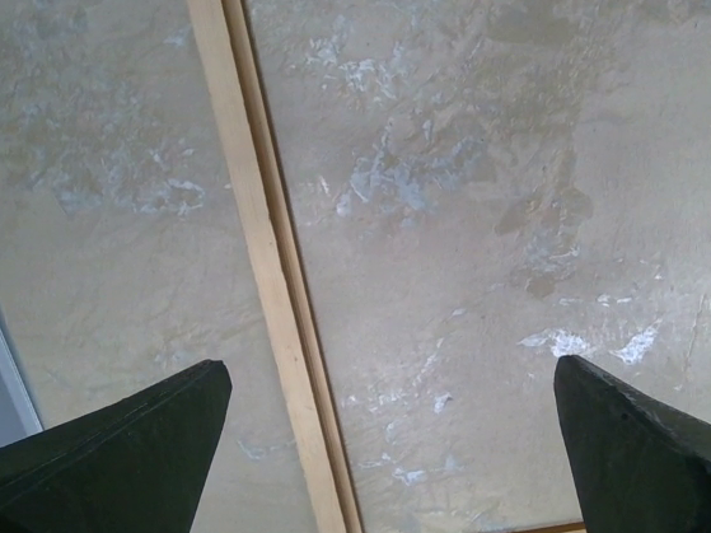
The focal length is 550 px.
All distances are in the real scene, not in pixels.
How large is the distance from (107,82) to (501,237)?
0.664ft

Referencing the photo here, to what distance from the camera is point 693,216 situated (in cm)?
25.4

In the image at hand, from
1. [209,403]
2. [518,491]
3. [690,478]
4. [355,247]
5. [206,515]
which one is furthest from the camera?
[206,515]

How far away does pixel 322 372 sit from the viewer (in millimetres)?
295

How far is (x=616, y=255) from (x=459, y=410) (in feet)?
0.381

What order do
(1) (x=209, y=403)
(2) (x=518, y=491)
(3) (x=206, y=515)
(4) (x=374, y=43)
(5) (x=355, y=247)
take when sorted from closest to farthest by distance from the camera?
1. (1) (x=209, y=403)
2. (4) (x=374, y=43)
3. (5) (x=355, y=247)
4. (2) (x=518, y=491)
5. (3) (x=206, y=515)

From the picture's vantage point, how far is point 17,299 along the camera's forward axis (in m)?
0.304

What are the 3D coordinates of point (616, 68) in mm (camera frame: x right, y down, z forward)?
(122, -93, 243)

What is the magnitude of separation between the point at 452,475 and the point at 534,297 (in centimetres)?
11.2

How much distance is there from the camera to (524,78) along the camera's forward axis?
9.82 inches

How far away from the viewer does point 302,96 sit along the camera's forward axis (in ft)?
0.865

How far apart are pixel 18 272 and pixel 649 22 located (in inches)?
13.13

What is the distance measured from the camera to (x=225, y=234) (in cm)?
28.3

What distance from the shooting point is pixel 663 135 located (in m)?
0.247

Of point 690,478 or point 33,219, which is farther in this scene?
point 33,219

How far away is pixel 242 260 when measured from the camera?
0.937 feet

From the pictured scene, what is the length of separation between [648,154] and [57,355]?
12.65 inches

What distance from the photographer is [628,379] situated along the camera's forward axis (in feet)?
0.908

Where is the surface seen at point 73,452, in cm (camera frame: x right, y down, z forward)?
(-4.2, 2.8, 8.6)

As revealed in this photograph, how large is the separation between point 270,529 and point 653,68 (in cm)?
32.0

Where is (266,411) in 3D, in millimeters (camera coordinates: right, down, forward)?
(-47, 79, 304)

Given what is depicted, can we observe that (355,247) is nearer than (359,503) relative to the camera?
Yes
